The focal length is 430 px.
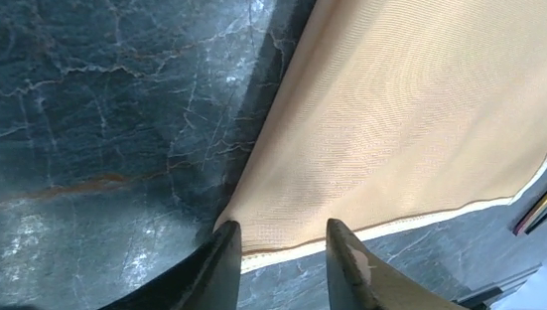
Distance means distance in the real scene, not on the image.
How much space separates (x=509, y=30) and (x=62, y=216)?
0.555 ft

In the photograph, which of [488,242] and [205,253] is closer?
[205,253]

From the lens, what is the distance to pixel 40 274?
117mm

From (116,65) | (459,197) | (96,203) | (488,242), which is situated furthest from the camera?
(488,242)

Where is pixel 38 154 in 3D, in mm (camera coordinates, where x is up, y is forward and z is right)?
(0, 95, -51)

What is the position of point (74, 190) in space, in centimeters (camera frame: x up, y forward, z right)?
(-0.9, 10.6, -4.9)

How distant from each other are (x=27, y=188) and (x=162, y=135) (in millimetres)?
33

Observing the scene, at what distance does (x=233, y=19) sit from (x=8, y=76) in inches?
1.86

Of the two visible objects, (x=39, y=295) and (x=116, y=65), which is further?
(x=39, y=295)

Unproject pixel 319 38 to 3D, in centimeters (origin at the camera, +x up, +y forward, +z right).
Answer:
(3.1, 11.4, 1.2)

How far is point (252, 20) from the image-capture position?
0.337ft

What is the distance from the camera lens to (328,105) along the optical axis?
0.133m

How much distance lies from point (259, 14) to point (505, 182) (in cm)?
24.7

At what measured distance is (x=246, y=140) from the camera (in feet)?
0.420

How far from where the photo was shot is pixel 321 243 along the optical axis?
192 mm

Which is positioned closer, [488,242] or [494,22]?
[494,22]

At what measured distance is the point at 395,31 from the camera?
5.02 inches

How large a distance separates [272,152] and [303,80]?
0.082 feet

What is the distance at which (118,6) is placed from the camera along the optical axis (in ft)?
0.278

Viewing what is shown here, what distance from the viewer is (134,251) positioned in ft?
0.434

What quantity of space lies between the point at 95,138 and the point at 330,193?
3.72 inches

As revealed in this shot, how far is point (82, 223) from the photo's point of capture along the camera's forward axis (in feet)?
0.373

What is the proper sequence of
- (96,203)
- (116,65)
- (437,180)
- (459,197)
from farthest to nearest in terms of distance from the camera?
(459,197), (437,180), (96,203), (116,65)
